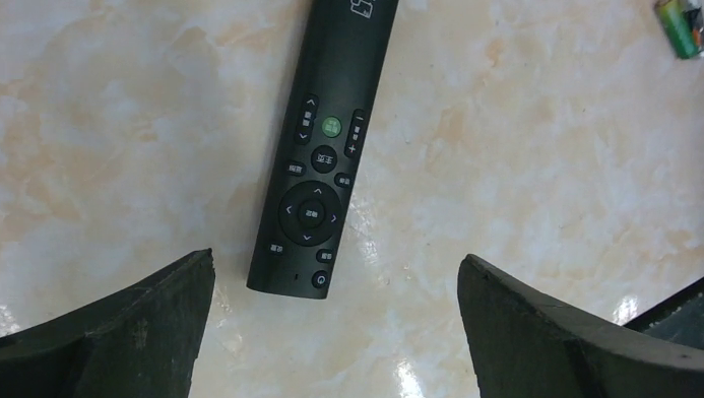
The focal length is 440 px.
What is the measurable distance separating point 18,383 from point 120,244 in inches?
5.37

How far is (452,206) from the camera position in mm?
246

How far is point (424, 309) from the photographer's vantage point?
0.812 feet

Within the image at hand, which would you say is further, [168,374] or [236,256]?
[236,256]

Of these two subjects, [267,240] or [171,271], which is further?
[267,240]

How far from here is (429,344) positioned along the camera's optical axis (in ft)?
0.828

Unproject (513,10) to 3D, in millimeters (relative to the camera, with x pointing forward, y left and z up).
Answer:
(246, -88, 103)

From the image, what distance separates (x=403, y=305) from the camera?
242 millimetres

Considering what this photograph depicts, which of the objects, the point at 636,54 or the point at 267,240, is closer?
the point at 267,240

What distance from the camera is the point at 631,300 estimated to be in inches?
12.55

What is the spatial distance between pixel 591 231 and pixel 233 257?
0.761ft

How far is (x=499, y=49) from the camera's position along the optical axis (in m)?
0.246

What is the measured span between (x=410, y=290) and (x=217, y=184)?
11.9 cm

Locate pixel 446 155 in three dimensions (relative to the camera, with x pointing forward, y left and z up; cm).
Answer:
(24.0, -5.1, 2.3)

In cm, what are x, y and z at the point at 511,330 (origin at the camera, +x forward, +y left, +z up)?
(10.3, -3.7, -3.1)

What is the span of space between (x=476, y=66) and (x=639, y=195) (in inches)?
6.35

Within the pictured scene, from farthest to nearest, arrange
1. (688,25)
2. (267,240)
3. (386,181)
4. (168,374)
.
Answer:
(688,25) > (386,181) > (267,240) > (168,374)

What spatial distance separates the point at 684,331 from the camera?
0.344 m

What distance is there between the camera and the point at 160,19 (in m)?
0.177

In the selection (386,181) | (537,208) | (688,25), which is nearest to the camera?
(386,181)

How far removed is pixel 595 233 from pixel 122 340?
0.295 metres

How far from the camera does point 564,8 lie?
0.261 metres

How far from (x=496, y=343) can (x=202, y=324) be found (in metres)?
0.088
